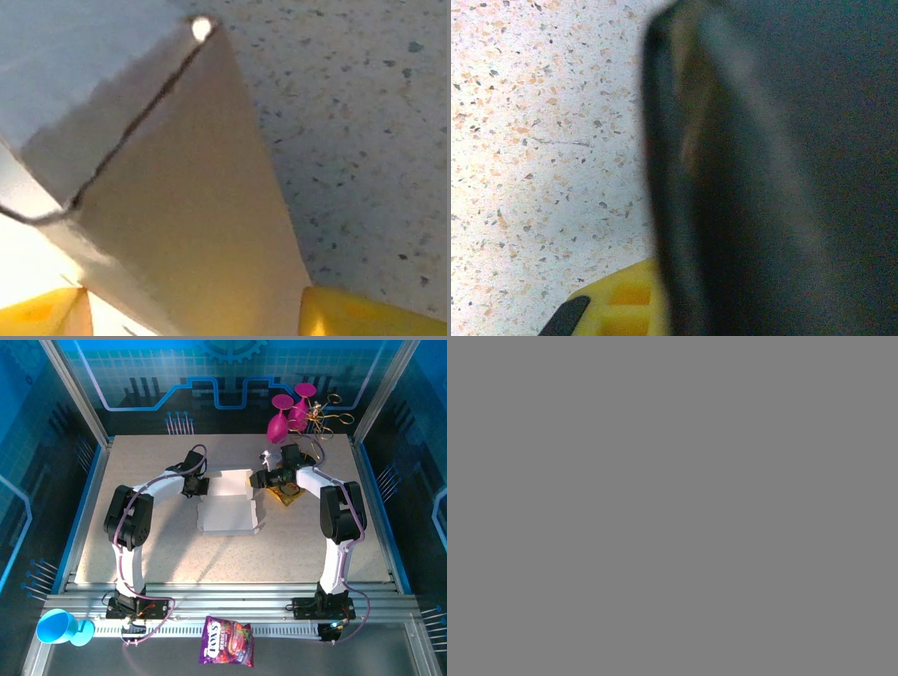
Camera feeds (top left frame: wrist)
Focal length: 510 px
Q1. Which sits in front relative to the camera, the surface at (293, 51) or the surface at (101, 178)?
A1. surface at (101, 178)

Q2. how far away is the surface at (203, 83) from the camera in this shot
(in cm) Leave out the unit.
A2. 6.1

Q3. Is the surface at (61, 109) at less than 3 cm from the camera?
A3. no

